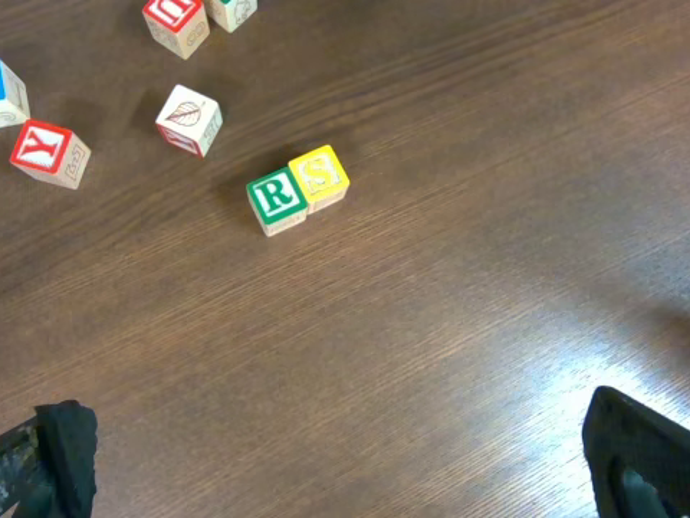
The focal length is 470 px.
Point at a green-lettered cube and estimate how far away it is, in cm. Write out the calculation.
Pixel: (275, 194)
Edge pixels: (255, 213), (301, 190)
Span in the image = sqrt((301 - 255)**2 + (213 - 190)**2) = 51 px
True span ~ 3.3 cm
Depth = focal length * true span / span in the image = 470 * 3.3 / 51 = 30.4 cm
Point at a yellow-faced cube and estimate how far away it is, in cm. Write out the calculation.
Pixel: (322, 180)
Edge pixels: (301, 187), (343, 168)
Span in the image = sqrt((343 - 301)**2 + (187 - 168)**2) = 46 px
True span ~ 3.0 cm
Depth = focal length * true span / span in the image = 470 * 3.0 / 46 = 30.7 cm
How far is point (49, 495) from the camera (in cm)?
7.8
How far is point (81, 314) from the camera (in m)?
0.301
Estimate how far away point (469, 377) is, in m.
0.315
